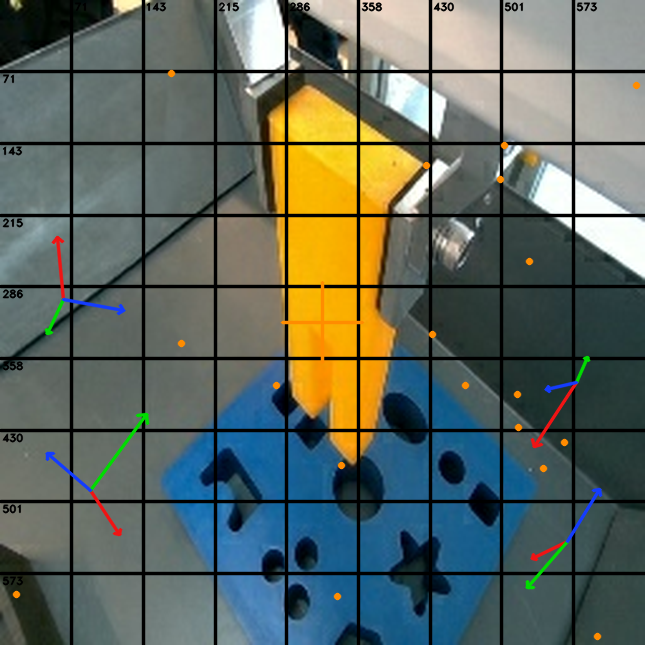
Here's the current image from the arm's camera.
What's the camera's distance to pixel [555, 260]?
33.8cm from the camera.

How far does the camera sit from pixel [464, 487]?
Around 32.9cm.

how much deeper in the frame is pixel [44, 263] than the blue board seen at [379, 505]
The gap is 12.1cm.

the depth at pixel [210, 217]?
The depth is 55.6cm.

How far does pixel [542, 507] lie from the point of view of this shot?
37.1cm.

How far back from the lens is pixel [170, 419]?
I'd say 41.0cm.

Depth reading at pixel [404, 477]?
Depth: 33.3cm.

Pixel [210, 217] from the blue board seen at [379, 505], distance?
The distance is about 37.5cm.

